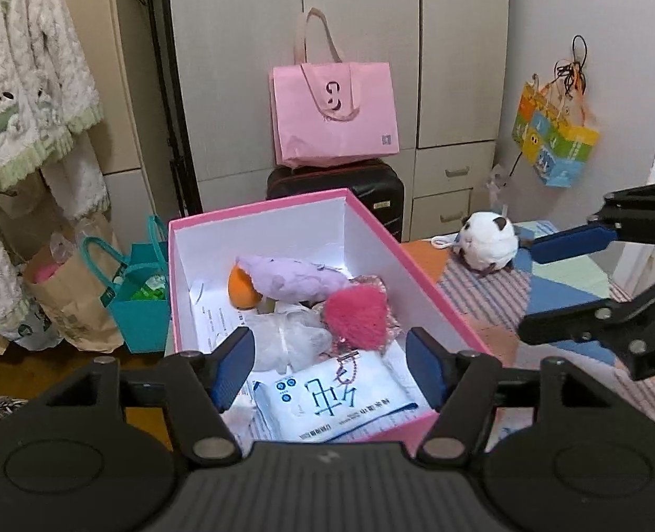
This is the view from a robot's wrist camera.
> What is the true 3D distance from the teal bag seen at 141,303 to the black suitcase seen at 374,188?
(A) 73 inches
(B) 16 inches
(C) 26 inches
(D) 44 inches
(C) 26 inches
> distance from camera to the black suitcase seen at 374,188?
(A) 19 inches
(B) 39 inches
(B) 39 inches
> What's the camera's distance to the pink fluffy ball seen at 356,316?
(A) 7 inches
(B) 14 inches
(C) 9 inches
(B) 14 inches
> What's the 3D distance the pink fluffy ball seen at 356,316 to the pink box seen at 388,256?
(A) 5 inches
(B) 3 inches
(B) 3 inches
> Is the pink tote bag seen at 335,112 at less than 30 inches from the camera?
(A) No
(B) Yes
(A) No
> Between the purple plush seen at 296,279 and the teal bag seen at 141,303, which is further from where the shot was taken?
(A) the purple plush
(B) the teal bag
(B) the teal bag
> What's the distance from my viewpoint to the pink box seen at 388,256?
(A) 15 inches
(B) 32 inches
(A) 15 inches
